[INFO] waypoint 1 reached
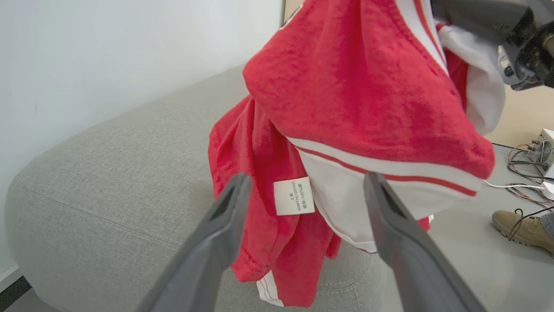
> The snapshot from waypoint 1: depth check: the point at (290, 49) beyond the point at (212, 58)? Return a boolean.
False
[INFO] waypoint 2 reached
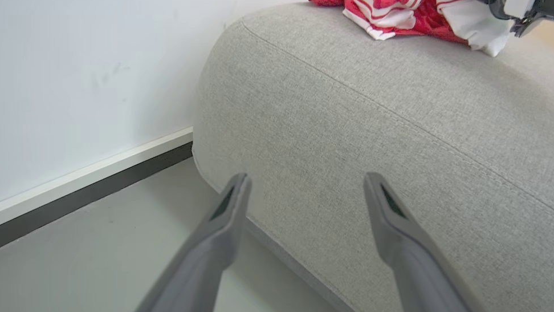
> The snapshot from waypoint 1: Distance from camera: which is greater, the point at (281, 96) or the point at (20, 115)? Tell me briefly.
The point at (20, 115), I'd say.
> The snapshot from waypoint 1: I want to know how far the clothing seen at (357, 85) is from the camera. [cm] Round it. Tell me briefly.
15 centimeters, roughly.
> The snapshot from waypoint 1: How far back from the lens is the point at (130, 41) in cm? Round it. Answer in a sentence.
It's 70 centimeters away.
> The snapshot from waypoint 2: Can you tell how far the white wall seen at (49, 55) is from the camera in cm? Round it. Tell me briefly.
Around 33 centimeters.
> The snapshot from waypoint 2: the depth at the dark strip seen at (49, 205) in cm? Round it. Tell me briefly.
42 centimeters or so.
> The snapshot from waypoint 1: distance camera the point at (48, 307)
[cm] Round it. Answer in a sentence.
The depth is 57 centimeters.
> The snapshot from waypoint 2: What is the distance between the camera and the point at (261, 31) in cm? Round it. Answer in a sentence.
The camera is 31 centimeters from the point at (261, 31).
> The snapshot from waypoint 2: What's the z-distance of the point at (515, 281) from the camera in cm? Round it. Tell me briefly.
Close to 19 centimeters.
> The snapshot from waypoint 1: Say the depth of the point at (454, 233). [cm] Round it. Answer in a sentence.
It's 84 centimeters away.
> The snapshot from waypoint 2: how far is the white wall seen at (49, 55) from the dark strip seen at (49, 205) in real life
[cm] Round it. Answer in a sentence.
The distance is about 22 centimeters.
